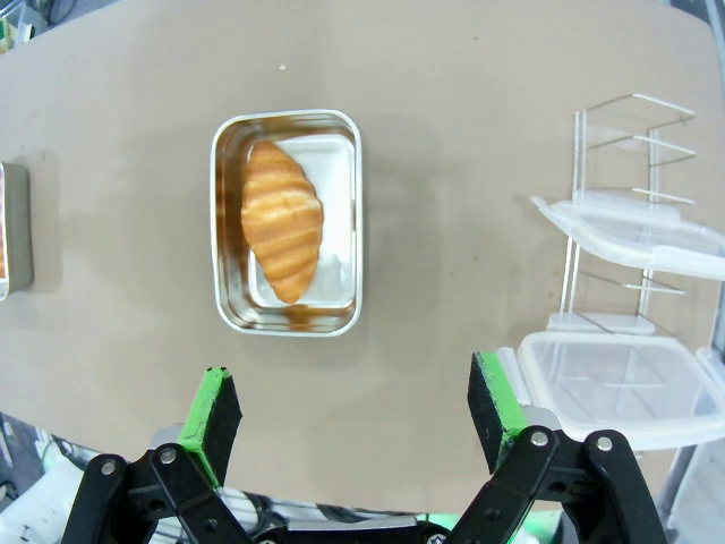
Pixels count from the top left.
- what depth is pixel <109, 75> at
Measure in centimeters. Number only.
= 37.6
- I'd like to know the distance between pixel <273, 300> and pixel <65, 507>. Measure in centimeters. Number only.
= 63.5
- please estimate depth for pixel <364, 222>
Measure in centimeters. Number only.
= 37.6
